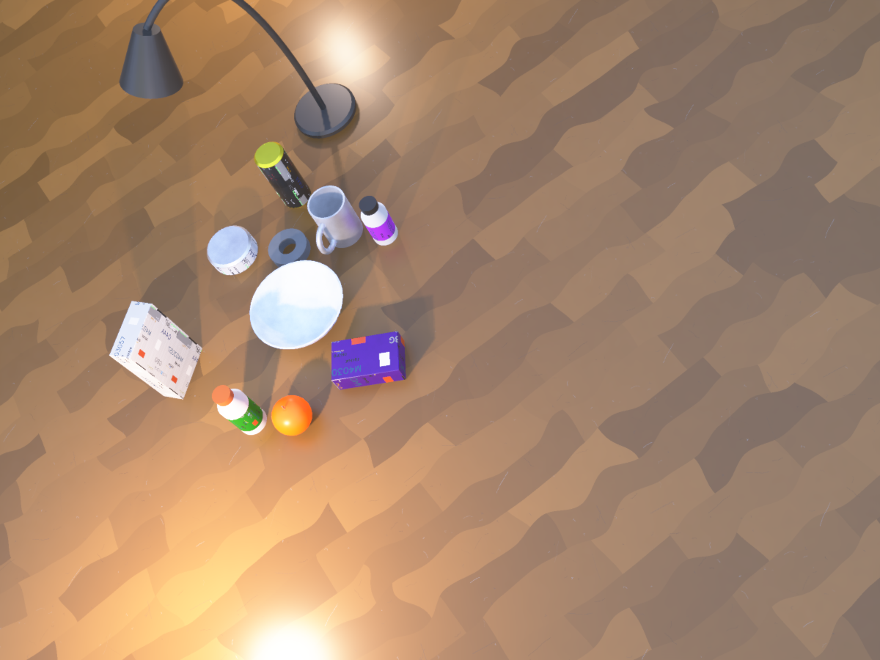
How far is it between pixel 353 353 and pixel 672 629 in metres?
0.62

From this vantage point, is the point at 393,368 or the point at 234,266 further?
the point at 234,266

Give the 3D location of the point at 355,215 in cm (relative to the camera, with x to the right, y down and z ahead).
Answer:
(-14.3, -19.4, 164.7)

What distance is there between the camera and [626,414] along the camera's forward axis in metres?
1.42

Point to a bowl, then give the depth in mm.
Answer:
(296, 305), 1642 mm

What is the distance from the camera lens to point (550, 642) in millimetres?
1305

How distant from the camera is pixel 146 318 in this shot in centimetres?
150.3

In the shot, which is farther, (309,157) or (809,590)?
(309,157)

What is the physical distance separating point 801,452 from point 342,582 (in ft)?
2.21

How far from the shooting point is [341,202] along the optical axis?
5.435 feet

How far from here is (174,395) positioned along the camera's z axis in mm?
1615

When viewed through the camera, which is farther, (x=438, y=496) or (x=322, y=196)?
(x=322, y=196)

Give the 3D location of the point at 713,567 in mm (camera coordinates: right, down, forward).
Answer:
(364, 315, 1293)

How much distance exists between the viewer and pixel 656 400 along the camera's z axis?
1.41m

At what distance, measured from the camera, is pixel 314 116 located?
1.80 m

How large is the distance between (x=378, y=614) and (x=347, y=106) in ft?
3.00

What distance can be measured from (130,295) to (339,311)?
0.44 metres

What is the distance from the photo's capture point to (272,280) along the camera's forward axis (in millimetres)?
1633
